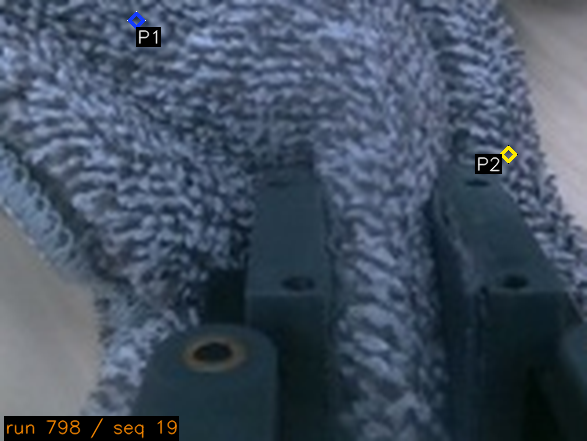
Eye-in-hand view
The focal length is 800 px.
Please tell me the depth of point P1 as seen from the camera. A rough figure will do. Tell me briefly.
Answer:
About 95 mm.
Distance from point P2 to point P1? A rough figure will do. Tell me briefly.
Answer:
It comes to 51 mm.
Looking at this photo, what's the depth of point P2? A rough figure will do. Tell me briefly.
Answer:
I'd say 105 mm.
